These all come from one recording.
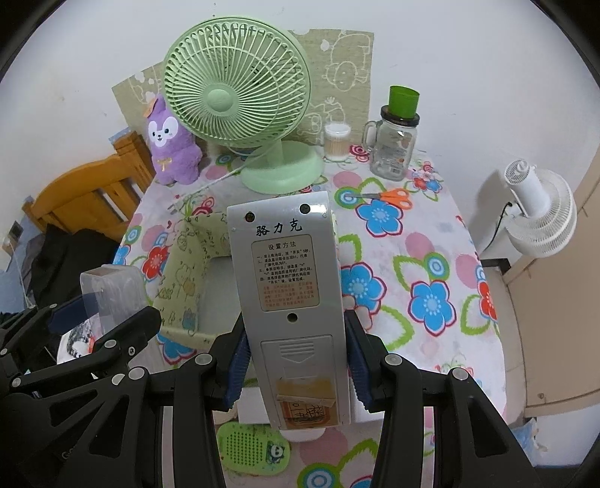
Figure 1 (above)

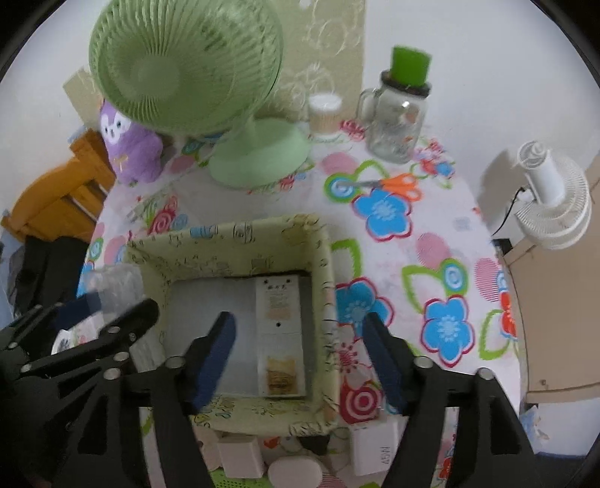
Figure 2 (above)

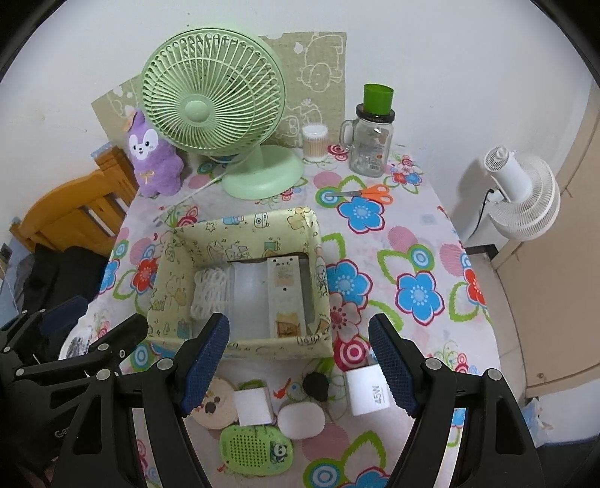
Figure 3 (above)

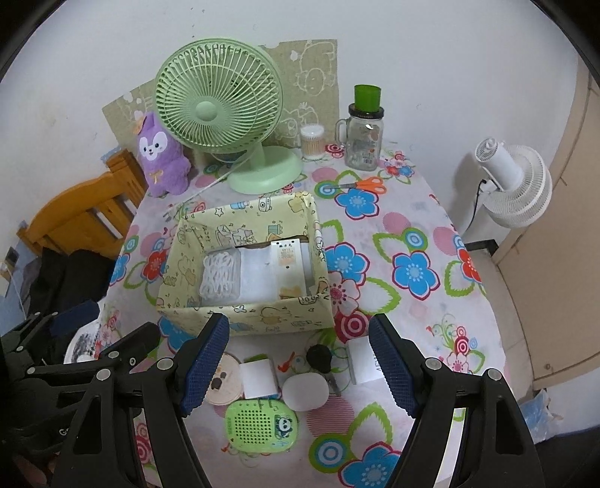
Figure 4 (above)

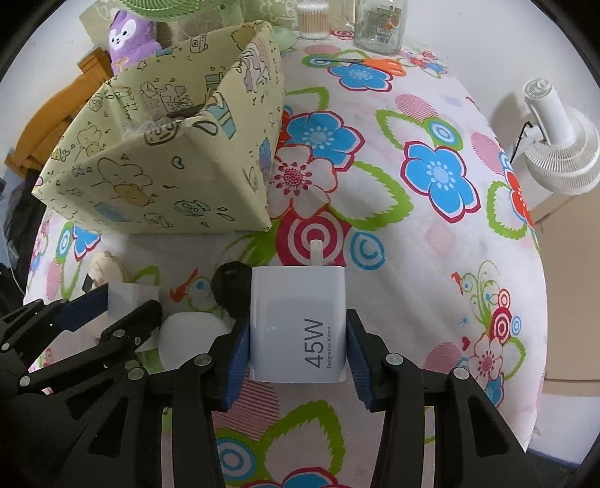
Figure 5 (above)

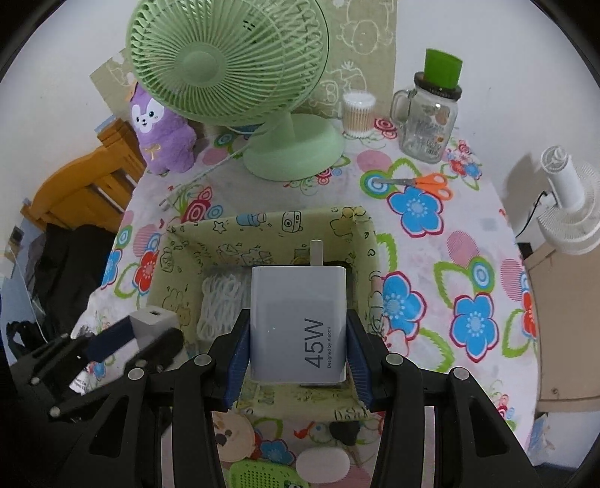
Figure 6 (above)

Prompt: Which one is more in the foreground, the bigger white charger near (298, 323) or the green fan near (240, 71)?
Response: The bigger white charger.

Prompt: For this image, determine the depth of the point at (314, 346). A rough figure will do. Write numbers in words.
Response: Ninety-eight millimetres.

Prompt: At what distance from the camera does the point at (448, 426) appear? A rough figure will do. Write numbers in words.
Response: Forty-seven millimetres.

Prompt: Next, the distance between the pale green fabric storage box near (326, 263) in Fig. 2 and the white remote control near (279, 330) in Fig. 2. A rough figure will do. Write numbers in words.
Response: Ninety-one millimetres.

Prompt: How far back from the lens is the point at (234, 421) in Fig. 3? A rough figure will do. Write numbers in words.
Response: Two hundred thirty-one millimetres.

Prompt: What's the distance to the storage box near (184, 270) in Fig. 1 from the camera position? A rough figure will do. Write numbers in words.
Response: Two hundred sixty-nine millimetres.

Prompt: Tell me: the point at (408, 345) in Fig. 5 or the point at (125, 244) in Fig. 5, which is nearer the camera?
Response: The point at (408, 345) in Fig. 5.

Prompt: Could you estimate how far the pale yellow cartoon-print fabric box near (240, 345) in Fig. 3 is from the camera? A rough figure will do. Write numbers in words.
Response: One hundred ninety-four millimetres.

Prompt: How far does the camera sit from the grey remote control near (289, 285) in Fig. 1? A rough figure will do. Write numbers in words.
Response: Ninety-five millimetres.

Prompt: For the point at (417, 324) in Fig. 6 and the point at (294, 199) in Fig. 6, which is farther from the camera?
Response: The point at (294, 199) in Fig. 6.

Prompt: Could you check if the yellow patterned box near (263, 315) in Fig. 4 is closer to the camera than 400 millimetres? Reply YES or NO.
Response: YES.

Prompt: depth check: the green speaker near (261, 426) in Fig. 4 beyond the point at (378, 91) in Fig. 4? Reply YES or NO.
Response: NO.

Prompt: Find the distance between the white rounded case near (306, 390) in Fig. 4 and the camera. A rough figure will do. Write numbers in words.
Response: Two hundred forty-two millimetres.

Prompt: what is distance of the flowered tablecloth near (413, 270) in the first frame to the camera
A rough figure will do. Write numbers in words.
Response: Three hundred twenty-one millimetres.

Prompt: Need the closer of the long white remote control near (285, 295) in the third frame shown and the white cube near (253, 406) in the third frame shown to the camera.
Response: The white cube.

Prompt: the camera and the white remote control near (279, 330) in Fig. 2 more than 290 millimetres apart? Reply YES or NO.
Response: NO.

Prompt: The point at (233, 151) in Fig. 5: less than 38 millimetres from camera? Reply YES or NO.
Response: NO.

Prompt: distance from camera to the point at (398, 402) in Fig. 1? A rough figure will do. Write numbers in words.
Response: Fifty-four millimetres.

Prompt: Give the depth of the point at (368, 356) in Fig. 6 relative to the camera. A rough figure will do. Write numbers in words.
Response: Eighty millimetres.

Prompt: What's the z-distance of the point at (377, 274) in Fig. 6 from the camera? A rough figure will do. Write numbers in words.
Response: One hundred fifty-nine millimetres.

